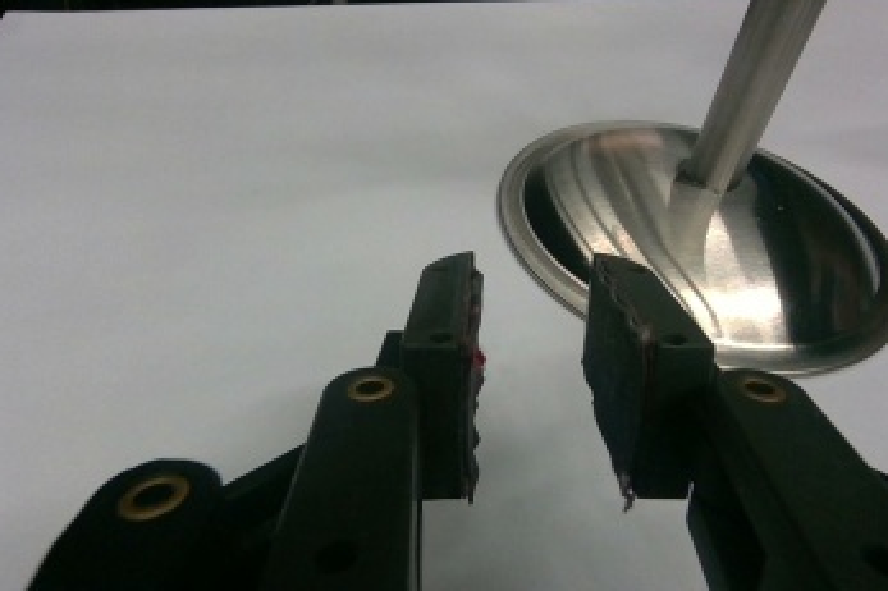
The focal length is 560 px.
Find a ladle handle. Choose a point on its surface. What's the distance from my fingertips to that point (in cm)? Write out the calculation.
Where the fingertips would meet: pixel (530, 294), depth ≈ 11.2 cm
Ladle handle: pixel (786, 3), depth ≈ 15.1 cm
Ahead = object depth - fingertip depth = 15.1 - 11.2 = 3.9 cm
Right of the fingertips ≈ 7.4 cm
Down from the fingertips ≈ -7.9 cm
Straight-line distance = √(ahead² + right² + down²) = √(3.9² + 7.4² + (-7.9)²) = 11.5 cm
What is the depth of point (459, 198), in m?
0.21
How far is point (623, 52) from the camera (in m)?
0.33
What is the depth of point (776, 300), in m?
0.17
